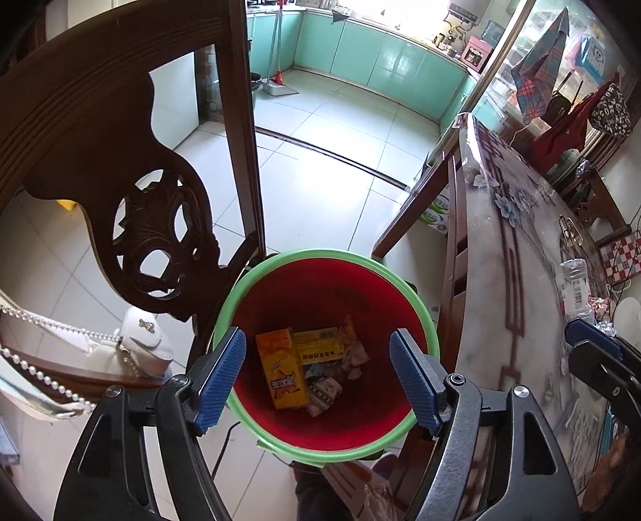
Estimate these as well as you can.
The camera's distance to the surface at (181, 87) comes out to 942 mm.
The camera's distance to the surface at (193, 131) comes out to 1295 mm.
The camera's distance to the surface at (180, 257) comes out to 263 mm.
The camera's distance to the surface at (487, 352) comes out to 191 mm.
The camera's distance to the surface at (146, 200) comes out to 185 mm.
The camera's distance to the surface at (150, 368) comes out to 238 mm.
